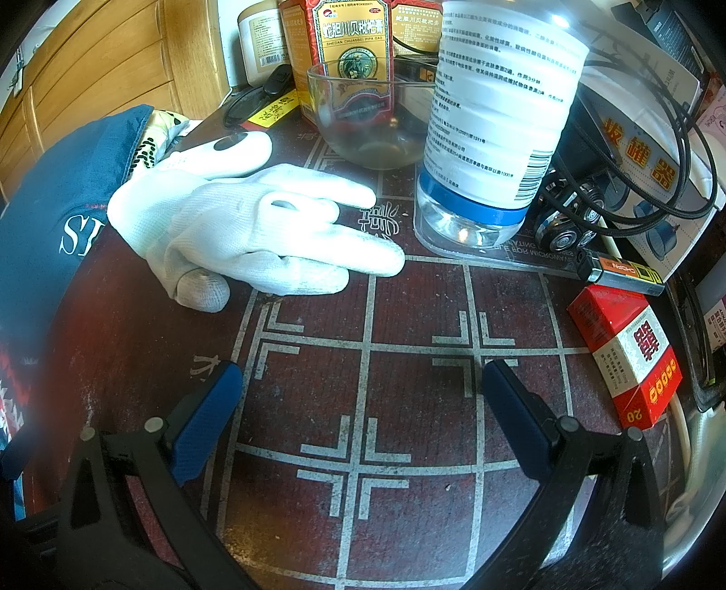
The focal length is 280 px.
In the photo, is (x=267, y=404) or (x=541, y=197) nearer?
(x=267, y=404)

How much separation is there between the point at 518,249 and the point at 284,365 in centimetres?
17.2

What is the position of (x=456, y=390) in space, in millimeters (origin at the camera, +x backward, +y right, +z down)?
(-126, 49, 51)

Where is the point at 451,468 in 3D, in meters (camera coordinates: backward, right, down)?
(-0.104, 0.043, 0.083)

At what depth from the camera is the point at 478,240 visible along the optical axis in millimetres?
159

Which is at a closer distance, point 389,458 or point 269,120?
point 389,458

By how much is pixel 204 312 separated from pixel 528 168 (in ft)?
0.665

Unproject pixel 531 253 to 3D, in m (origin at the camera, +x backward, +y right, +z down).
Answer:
(-0.174, 0.125, -0.025)

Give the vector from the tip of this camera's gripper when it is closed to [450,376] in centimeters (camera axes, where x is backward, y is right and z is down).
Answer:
(-0.1, 4.5, 0.8)

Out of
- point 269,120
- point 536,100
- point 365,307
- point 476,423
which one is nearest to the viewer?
point 536,100

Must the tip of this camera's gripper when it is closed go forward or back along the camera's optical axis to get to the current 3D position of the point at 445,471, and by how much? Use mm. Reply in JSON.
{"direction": "back", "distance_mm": 26}

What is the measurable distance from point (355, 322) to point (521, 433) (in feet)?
0.329

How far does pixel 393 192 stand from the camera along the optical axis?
20.9 cm

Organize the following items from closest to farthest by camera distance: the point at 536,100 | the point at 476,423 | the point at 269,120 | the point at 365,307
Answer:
1. the point at 536,100
2. the point at 476,423
3. the point at 365,307
4. the point at 269,120

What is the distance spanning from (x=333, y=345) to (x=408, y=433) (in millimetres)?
59

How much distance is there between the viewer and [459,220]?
0.505ft

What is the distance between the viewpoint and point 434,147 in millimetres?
141

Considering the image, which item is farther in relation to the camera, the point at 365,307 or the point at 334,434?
the point at 365,307

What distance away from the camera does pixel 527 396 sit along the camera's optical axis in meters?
0.083

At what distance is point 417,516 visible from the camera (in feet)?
0.299

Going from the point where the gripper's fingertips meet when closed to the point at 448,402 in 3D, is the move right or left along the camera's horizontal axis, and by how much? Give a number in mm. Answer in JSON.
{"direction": "right", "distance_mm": 43}

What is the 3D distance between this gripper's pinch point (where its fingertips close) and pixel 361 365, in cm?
0.7

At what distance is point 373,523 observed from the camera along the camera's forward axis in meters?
0.090

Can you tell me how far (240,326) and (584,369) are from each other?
0.209 metres

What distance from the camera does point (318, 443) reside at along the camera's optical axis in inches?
4.48

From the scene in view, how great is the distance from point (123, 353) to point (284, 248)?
14.0 cm

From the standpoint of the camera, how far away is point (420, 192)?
171 mm
